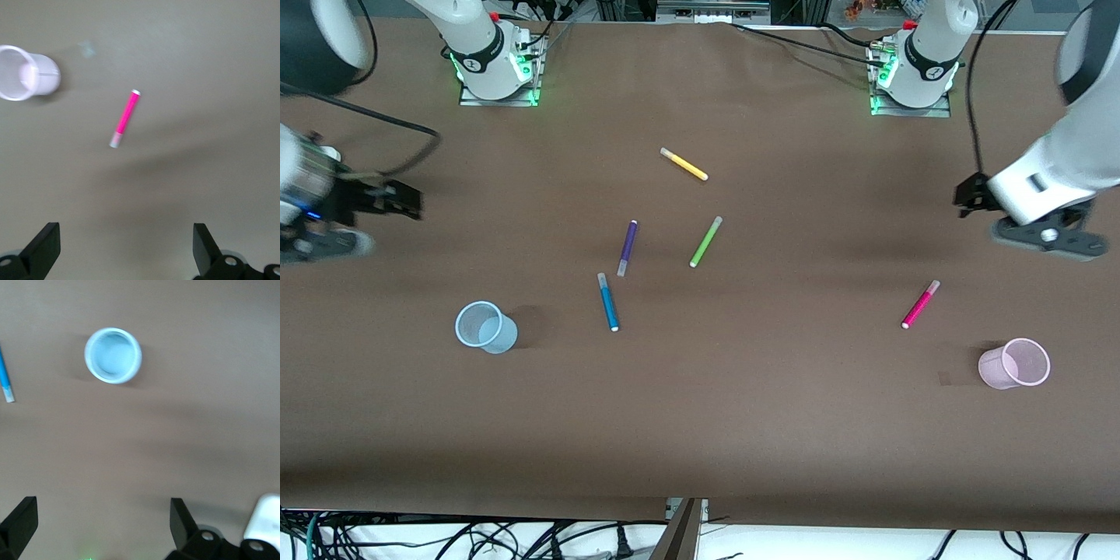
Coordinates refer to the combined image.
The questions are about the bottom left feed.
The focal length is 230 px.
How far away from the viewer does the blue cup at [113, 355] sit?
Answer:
~461 mm
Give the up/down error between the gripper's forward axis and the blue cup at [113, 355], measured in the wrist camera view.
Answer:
up by 158 mm
